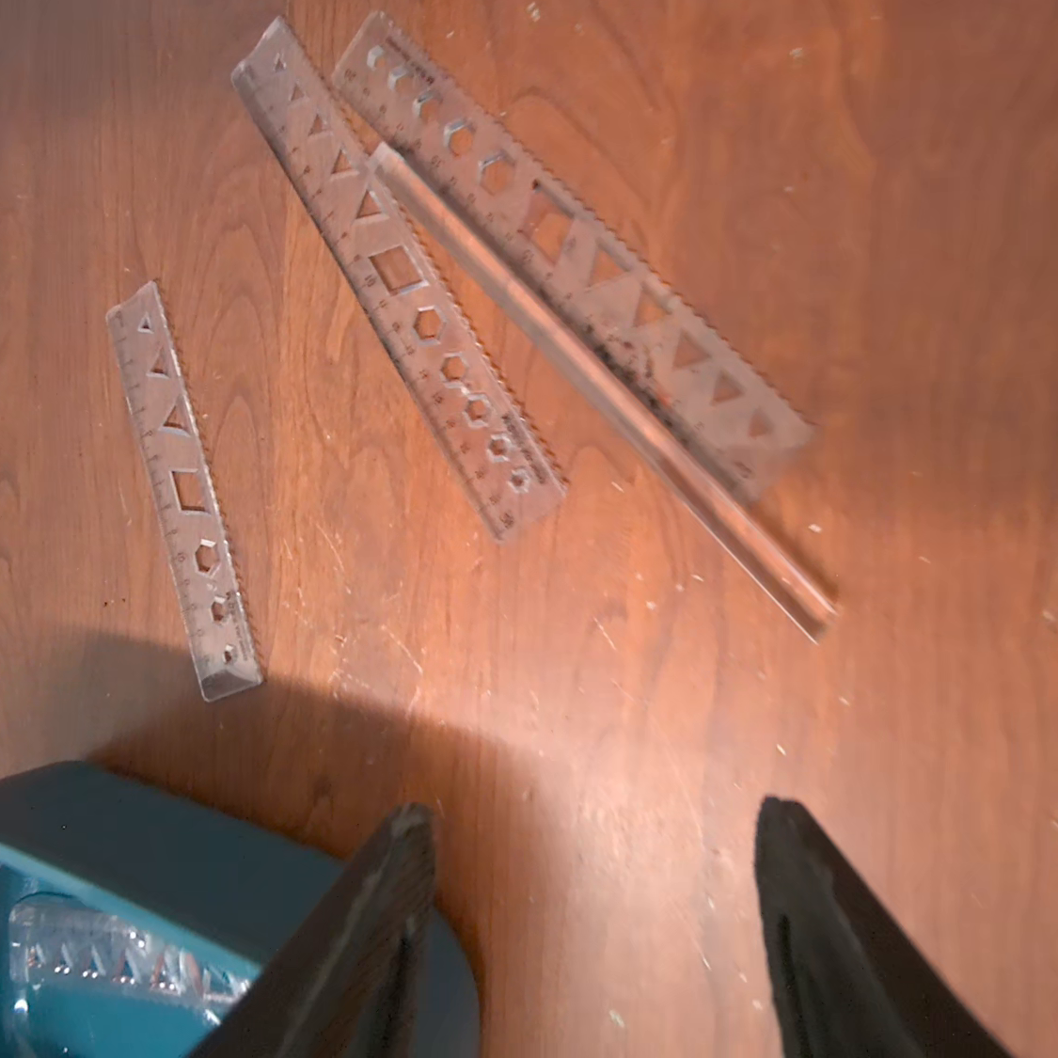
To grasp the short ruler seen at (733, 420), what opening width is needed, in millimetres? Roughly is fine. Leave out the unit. 30
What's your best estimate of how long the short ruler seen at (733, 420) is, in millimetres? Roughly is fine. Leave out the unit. 210
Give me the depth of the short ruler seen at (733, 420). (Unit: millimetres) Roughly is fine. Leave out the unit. 196
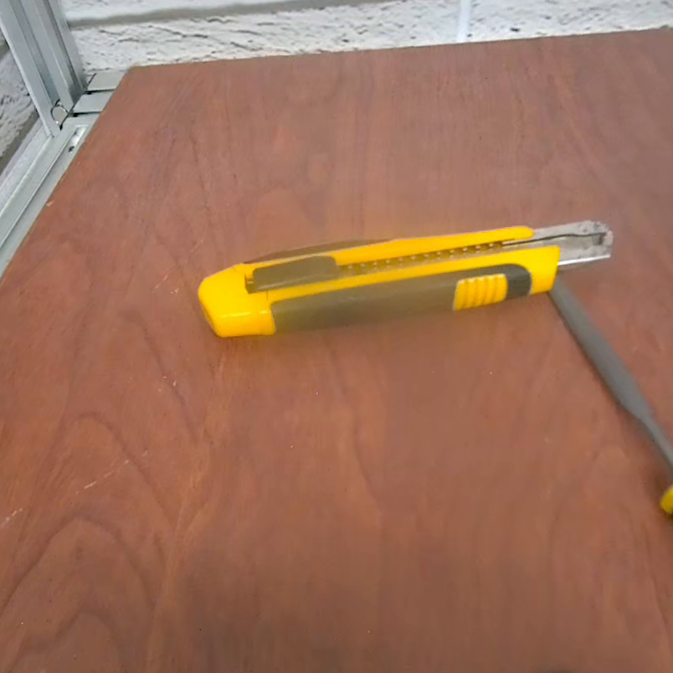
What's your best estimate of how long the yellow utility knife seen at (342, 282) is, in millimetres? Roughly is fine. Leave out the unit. 159
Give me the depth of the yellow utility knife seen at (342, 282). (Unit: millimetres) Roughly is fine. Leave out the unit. 217
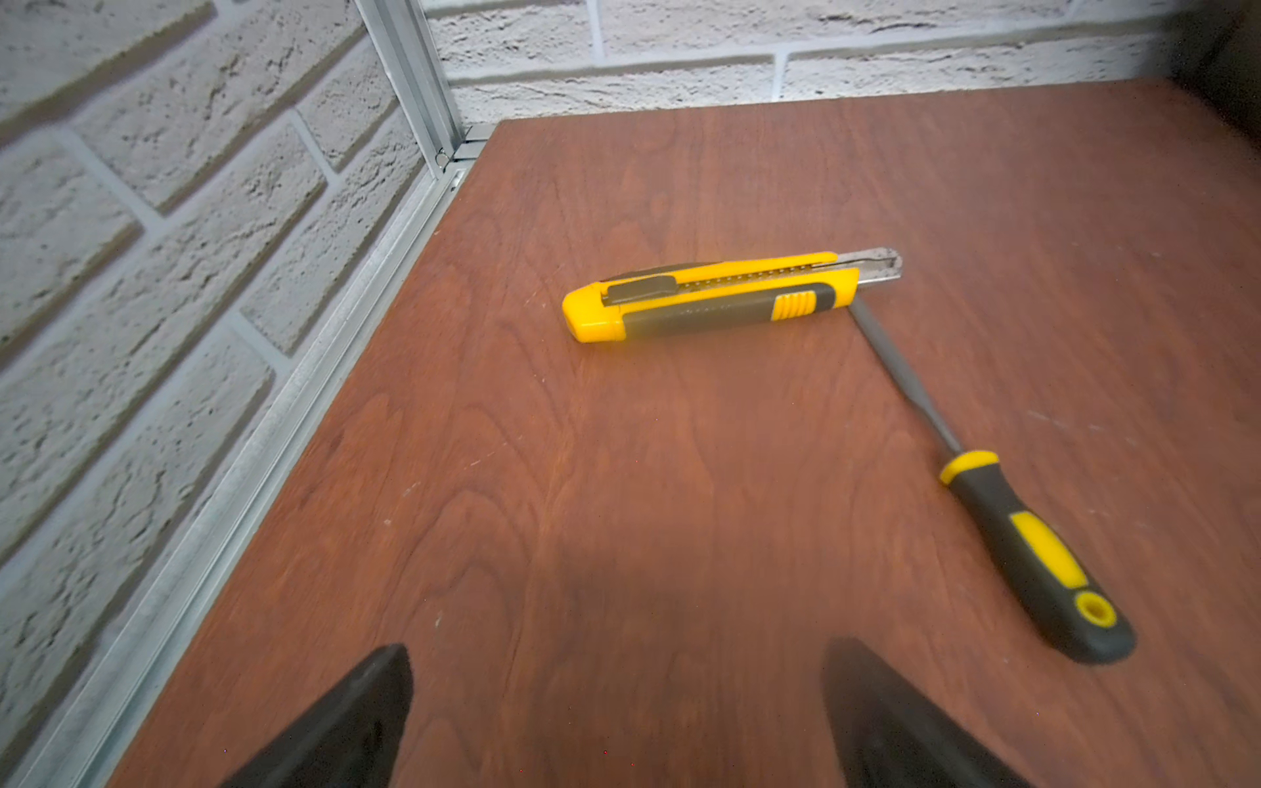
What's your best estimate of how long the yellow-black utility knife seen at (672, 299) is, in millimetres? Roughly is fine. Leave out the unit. 158
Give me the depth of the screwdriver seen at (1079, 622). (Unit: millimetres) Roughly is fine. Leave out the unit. 118
